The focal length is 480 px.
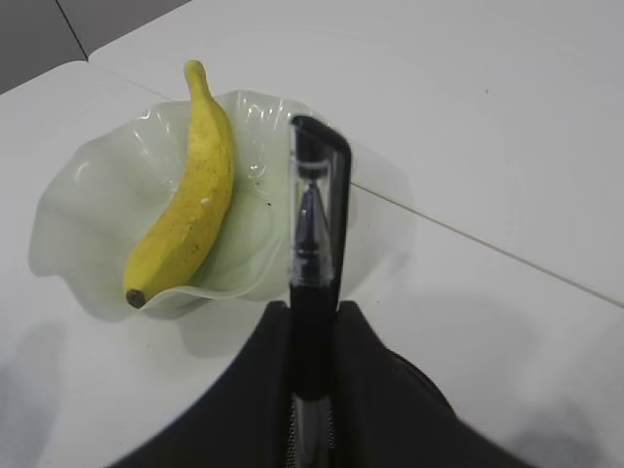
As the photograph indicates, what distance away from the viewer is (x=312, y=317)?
0.105 meters

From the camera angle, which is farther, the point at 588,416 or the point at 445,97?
the point at 445,97

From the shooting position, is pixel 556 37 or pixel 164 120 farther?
pixel 556 37

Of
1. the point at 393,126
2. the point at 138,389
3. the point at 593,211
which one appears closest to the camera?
the point at 138,389

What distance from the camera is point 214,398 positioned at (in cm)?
7.7

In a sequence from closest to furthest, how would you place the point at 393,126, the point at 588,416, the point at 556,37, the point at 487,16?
the point at 588,416
the point at 393,126
the point at 556,37
the point at 487,16

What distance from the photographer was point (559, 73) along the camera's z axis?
17.52 inches

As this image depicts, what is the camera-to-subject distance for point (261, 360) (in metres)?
0.088

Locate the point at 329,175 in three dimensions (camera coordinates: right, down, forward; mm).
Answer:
(3, -8, 97)

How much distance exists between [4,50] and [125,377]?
3.595 feet

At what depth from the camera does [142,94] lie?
0.556 meters

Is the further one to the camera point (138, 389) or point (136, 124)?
point (136, 124)

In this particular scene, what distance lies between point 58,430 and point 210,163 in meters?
0.200

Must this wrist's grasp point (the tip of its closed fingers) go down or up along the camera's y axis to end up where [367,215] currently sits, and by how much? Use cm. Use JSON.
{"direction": "up", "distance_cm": 2.5}

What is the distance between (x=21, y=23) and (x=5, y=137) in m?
0.724

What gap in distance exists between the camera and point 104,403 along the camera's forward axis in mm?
283

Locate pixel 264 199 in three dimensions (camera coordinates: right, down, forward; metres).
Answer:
(-0.040, -0.013, 0.383)

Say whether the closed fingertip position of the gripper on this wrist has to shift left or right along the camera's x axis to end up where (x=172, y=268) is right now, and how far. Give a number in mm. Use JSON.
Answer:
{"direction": "left", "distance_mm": 85}

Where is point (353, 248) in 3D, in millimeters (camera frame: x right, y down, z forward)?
(28, 23, 336)

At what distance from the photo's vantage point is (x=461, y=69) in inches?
18.83

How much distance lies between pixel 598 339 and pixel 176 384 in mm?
237

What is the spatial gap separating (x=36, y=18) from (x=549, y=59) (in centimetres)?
111.8

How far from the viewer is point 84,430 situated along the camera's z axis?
27.2cm

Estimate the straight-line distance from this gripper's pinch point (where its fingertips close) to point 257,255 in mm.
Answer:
224

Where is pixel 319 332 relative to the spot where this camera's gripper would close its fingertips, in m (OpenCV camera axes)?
(0.002, 0.001, -0.015)

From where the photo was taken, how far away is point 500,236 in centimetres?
32.2

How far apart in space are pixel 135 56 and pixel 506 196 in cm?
51.7
